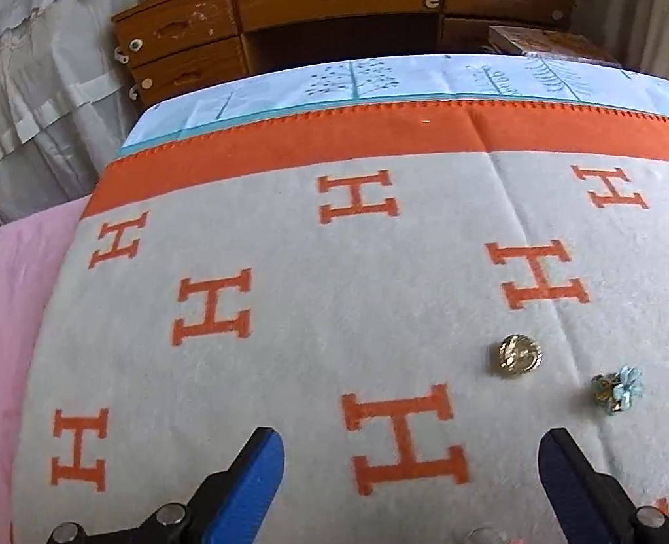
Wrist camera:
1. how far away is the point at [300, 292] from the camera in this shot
20.5 centimeters.
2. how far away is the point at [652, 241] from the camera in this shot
19.2 centimeters.
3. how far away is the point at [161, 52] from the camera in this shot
89.5 centimeters.
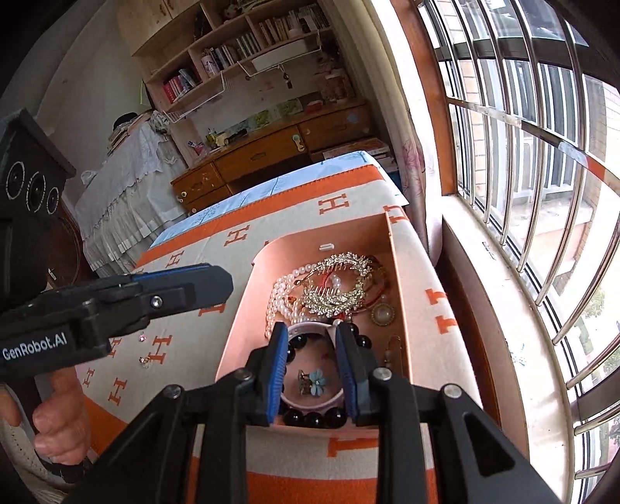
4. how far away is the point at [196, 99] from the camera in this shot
116.2 centimeters.
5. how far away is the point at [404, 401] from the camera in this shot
6.1 centimeters.
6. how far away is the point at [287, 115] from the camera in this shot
137.0 centimeters.
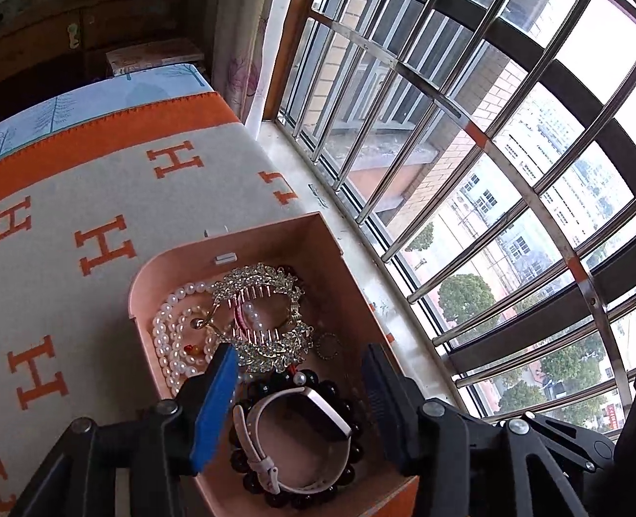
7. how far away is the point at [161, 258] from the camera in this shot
15.1 centimeters.
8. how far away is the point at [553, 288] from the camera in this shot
39.6 centimeters.
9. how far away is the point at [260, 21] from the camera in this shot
45.7 centimeters.
